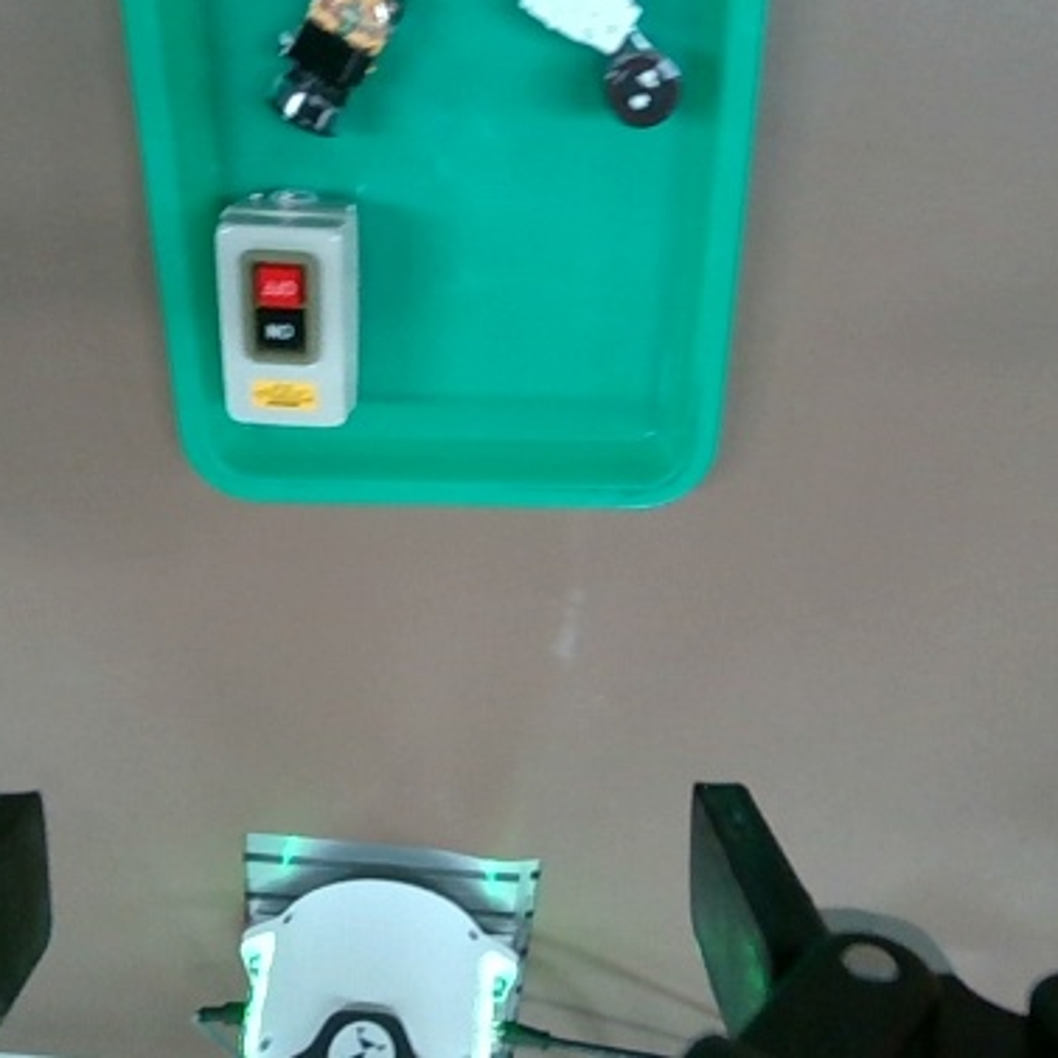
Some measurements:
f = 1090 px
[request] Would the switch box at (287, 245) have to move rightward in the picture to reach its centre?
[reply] yes
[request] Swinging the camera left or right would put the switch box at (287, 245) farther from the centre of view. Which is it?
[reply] right
